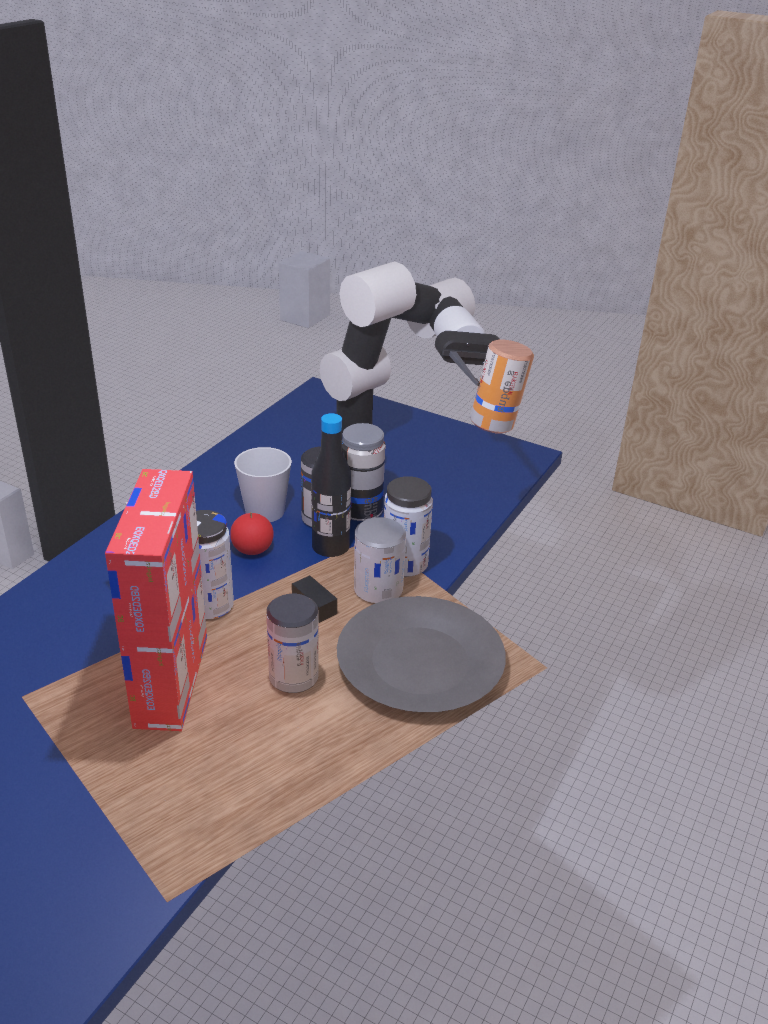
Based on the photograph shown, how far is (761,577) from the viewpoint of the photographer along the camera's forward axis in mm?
2927

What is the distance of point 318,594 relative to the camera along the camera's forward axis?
143.8cm

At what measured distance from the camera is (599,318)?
4.44 metres

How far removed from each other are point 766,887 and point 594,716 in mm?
545

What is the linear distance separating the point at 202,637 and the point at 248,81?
335.4 centimetres

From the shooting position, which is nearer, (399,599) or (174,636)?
(174,636)

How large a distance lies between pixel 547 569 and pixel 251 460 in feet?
4.86

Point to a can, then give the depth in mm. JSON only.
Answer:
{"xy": [292, 642], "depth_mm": 1261}

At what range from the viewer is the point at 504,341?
4.692 feet

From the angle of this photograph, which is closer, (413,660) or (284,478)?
(413,660)

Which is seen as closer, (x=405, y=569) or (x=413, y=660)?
(x=413, y=660)

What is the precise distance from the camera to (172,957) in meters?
1.89

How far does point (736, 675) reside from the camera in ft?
8.47

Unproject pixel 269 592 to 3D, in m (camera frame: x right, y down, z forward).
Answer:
(-0.171, 0.120, 1.486)

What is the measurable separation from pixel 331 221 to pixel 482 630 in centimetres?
332.7

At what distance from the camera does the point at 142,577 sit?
1.11 m

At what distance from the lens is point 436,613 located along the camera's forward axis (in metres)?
1.44

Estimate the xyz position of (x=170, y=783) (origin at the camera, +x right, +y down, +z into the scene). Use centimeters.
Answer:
(-25.4, 32.3, 118.7)
